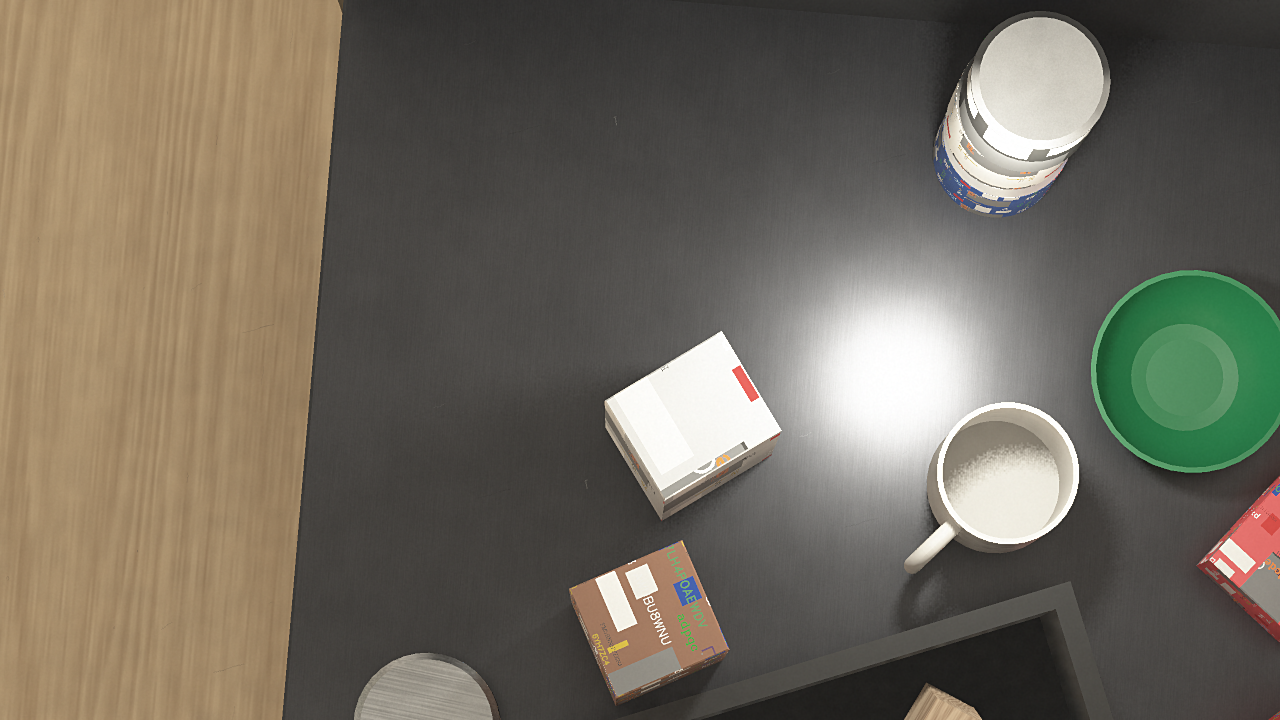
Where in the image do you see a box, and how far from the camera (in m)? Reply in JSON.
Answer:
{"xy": [649, 623], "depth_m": 2.978}

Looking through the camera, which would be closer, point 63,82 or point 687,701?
point 687,701

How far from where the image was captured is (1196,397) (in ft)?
10.445

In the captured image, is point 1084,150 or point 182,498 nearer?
point 1084,150

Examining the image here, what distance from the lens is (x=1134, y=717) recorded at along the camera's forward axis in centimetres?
317.1

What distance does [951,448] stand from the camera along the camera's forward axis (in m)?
3.180

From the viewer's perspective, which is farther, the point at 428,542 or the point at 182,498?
the point at 182,498

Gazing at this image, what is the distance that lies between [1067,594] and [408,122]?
0.487 metres

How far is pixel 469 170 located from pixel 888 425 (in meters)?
0.289

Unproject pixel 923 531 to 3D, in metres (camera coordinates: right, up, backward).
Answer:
(0.166, -0.101, -3.180)

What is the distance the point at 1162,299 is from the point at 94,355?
1.169 meters

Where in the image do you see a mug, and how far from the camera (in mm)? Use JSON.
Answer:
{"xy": [998, 481], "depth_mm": 3179}

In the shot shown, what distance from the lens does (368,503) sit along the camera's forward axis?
3.180 m

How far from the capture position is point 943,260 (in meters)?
3.194

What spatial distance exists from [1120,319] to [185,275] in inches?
44.34

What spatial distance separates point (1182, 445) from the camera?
3172 mm

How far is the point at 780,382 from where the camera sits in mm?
3187

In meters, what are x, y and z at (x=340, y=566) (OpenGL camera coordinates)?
(-0.176, -0.121, -3.177)

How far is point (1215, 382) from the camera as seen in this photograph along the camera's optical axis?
3.184 meters
